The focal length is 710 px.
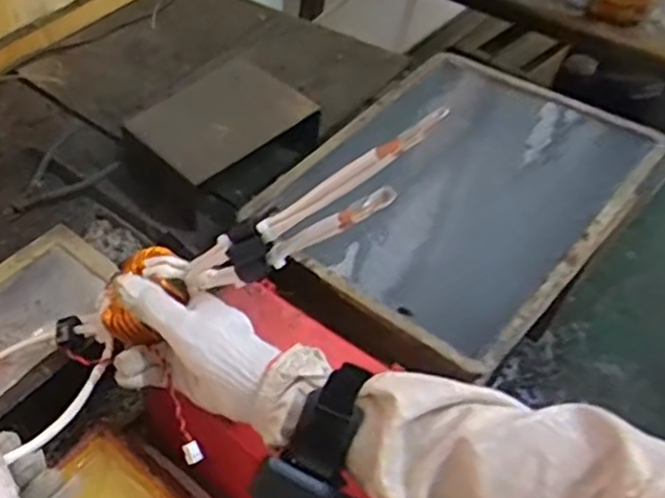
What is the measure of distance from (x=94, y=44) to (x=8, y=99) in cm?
19.5

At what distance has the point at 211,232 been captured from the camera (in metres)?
0.858

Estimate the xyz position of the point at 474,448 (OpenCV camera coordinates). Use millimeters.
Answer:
(72, 110, 427)

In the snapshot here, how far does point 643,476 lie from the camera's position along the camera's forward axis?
389 millimetres

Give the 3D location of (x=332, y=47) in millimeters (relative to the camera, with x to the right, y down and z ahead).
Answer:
(-10, -329, 1188)

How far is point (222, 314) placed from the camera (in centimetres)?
50.9

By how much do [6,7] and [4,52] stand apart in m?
0.069

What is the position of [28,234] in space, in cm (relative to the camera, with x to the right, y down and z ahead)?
(-36.5, -1.8, 79.1)

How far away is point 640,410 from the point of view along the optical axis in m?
1.951

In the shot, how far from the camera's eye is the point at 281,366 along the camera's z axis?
46.8cm

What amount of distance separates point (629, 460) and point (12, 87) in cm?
95.7

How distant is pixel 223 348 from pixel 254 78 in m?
0.532

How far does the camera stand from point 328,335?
0.622 metres

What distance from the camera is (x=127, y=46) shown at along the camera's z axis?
3.729 ft

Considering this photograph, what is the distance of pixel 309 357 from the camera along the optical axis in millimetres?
488

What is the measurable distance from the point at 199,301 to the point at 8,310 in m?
0.233

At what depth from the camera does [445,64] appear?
1091 millimetres
